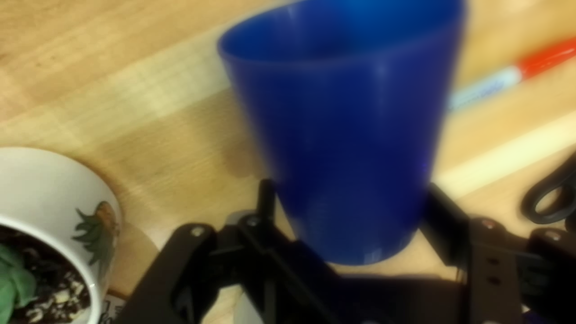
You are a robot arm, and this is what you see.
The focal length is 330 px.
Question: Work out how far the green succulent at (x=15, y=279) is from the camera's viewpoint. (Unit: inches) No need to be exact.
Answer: 5

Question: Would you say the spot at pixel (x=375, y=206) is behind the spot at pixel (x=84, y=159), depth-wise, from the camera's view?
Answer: nope

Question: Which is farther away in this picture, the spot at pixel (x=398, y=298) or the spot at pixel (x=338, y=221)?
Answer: spot at pixel (x=338, y=221)

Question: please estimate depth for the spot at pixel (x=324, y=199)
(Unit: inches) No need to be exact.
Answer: 4

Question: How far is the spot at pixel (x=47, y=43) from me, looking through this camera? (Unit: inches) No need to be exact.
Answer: 5

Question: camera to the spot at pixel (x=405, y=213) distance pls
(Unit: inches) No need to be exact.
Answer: 5

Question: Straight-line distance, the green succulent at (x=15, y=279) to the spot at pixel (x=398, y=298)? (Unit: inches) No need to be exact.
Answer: 5

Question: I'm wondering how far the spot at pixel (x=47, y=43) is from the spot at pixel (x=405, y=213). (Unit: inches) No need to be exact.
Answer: 6

